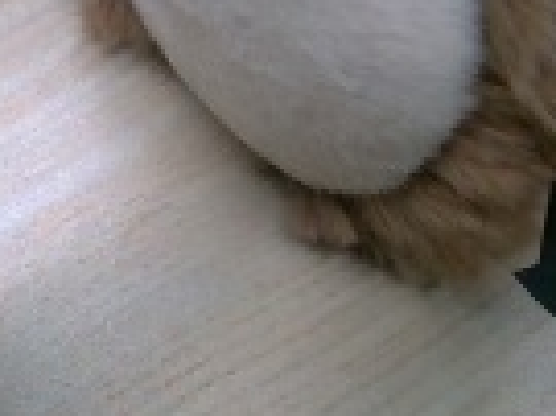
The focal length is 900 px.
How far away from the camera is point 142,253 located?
11.8 centimetres

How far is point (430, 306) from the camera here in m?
0.121

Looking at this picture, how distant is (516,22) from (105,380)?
0.205ft

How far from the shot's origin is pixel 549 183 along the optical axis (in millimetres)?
94

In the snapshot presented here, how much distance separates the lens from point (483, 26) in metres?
0.096

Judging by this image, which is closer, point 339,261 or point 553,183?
point 553,183

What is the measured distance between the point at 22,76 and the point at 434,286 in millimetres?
65

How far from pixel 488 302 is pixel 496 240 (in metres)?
0.023

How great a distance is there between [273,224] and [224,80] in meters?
0.024

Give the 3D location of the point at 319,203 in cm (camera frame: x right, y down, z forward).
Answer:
(0.5, -0.1, 12.2)

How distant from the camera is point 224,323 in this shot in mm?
116

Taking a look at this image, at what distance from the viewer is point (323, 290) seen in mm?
120

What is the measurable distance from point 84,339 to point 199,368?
0.58 inches

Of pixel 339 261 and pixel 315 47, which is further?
pixel 339 261

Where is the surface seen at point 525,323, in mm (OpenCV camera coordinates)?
(30, 14, 122)

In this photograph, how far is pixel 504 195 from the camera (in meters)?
0.092

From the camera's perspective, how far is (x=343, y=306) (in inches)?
4.70

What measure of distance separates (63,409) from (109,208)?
0.090 ft

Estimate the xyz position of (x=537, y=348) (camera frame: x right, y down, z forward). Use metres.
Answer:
(0.031, 0.017, 0.121)

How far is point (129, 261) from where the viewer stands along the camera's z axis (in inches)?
4.64
